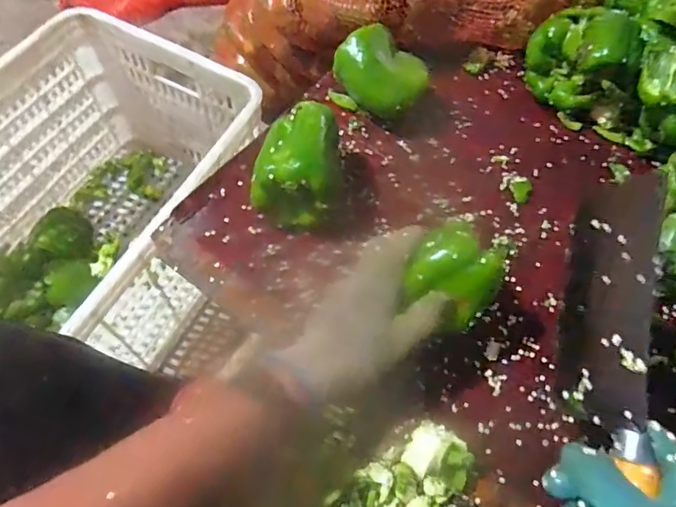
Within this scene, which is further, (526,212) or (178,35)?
(178,35)

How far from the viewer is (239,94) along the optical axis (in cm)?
76.5

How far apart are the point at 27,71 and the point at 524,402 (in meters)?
0.784

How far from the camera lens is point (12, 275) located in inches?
31.28

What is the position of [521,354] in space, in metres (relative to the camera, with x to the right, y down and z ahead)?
(0.172, 0.094, 0.473)

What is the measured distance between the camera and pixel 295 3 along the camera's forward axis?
2.131ft

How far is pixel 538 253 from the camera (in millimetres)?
520

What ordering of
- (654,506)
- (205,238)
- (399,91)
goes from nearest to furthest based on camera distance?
(654,506) < (205,238) < (399,91)

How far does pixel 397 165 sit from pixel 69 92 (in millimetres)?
585

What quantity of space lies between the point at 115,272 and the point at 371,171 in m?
0.307

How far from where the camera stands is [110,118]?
0.916 m

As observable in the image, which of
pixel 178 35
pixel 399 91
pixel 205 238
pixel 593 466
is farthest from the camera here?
pixel 178 35

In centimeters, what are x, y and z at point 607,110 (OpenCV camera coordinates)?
(31.3, -16.6, 58.8)

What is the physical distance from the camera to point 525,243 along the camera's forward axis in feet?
1.723

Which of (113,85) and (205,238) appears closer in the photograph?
(205,238)

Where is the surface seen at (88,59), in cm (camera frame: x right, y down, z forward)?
(-40.6, -31.6, 82.2)

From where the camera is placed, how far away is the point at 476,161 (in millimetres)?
574

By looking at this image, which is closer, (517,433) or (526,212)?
(517,433)

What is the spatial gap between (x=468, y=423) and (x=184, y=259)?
30.7 centimetres

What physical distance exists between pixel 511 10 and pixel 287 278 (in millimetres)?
416

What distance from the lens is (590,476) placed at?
30.5 cm

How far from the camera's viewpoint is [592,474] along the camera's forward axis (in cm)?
30.5

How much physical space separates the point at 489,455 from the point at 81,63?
820 millimetres
